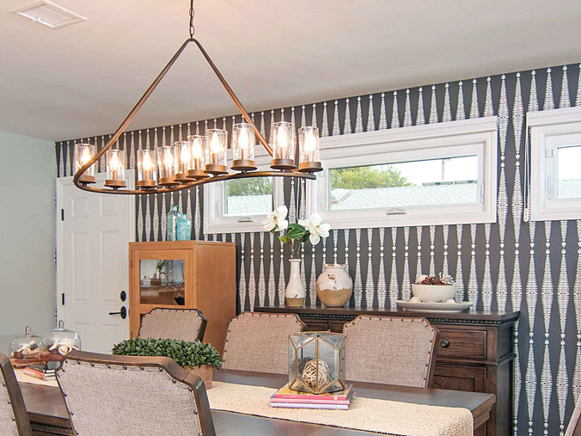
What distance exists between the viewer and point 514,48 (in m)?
3.56

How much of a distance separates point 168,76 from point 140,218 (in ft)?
5.99

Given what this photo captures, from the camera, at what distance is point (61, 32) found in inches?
127

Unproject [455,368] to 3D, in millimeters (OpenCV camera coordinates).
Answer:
(899, 821, 3545)

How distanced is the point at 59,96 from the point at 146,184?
71.5 inches

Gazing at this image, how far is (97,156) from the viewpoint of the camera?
2.69 meters

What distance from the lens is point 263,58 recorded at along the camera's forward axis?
367cm

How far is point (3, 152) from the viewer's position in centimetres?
547

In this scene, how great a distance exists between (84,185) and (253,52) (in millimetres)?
1214

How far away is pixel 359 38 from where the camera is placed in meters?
3.38

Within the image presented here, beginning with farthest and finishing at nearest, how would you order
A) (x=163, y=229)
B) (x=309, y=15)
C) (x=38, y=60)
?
(x=163, y=229)
(x=38, y=60)
(x=309, y=15)

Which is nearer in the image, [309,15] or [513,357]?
[309,15]

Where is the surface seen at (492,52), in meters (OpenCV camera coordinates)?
(1.07, -0.87, 3.62)

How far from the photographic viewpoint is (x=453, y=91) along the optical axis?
4180 millimetres

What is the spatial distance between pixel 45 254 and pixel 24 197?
21.5 inches

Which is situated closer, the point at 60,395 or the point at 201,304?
the point at 60,395

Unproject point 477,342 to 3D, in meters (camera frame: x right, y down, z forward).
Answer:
(1.00, 0.67, 3.50)

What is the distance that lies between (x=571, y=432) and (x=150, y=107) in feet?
12.5

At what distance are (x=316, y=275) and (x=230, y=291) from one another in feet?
2.20

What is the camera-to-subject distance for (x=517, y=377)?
12.6 ft

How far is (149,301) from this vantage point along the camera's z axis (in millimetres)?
4799

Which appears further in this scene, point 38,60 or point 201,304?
point 201,304

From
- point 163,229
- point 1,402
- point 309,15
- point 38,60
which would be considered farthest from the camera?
point 163,229
